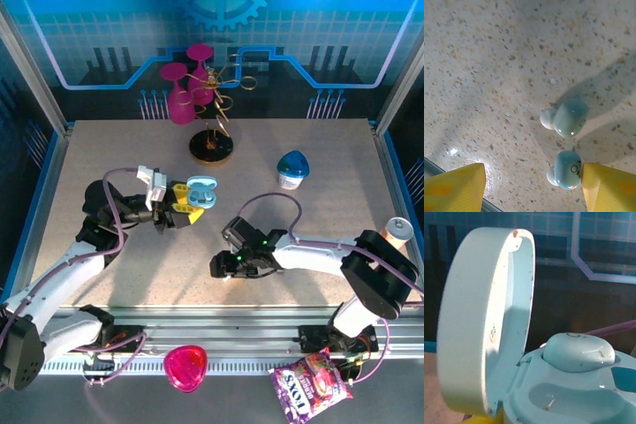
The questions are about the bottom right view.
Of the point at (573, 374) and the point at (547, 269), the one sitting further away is the point at (547, 269).
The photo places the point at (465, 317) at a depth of 0.064 m.
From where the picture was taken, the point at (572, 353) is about 0.086 m away.
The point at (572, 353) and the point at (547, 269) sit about 0.679 m from each other.
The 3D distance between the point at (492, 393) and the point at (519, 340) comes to 0.024 m.
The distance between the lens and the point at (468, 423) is 0.079 m.
